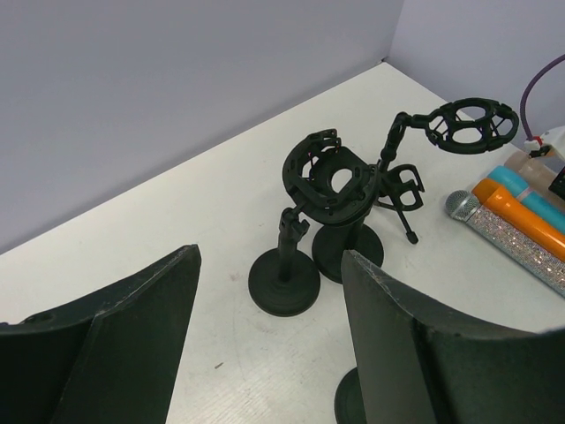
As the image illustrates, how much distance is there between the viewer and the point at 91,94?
477 mm

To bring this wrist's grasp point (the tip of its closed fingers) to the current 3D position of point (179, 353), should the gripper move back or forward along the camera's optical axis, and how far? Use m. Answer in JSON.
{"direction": "back", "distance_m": 0.024}

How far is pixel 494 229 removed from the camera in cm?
58.1

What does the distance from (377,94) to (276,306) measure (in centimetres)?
55.3

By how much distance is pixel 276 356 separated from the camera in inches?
18.84

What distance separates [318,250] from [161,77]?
36.1cm

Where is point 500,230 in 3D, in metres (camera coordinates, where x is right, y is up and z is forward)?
(0.371, -0.024, 0.578)

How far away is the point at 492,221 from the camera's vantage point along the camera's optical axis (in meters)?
0.584

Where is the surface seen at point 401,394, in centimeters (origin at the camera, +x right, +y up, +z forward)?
(2.6, -3.9, 7.5)

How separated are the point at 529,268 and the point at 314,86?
1.808 feet

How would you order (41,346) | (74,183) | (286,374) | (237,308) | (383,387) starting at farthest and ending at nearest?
1. (74,183)
2. (237,308)
3. (286,374)
4. (383,387)
5. (41,346)

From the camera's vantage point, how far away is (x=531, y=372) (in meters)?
0.041

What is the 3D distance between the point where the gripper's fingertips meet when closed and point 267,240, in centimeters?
43.0

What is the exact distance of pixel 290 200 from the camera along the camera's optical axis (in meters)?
0.625

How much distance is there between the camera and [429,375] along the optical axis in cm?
6.1

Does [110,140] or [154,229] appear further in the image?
[154,229]

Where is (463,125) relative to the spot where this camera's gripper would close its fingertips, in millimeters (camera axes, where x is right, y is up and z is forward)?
(218, 122, 253)

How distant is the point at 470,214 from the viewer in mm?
595

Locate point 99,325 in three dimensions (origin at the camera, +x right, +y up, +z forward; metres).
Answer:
(-0.037, -0.023, 0.071)

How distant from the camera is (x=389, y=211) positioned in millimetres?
616

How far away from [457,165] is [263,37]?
17.34 inches

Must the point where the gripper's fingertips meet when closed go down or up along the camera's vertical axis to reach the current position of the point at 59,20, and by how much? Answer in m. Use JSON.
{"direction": "up", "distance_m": 0.242}

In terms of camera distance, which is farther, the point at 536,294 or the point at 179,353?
the point at 536,294

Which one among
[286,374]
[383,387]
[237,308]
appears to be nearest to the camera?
[383,387]

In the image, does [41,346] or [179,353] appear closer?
[41,346]

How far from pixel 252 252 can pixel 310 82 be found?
0.421 metres

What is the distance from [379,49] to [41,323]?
94.1 centimetres
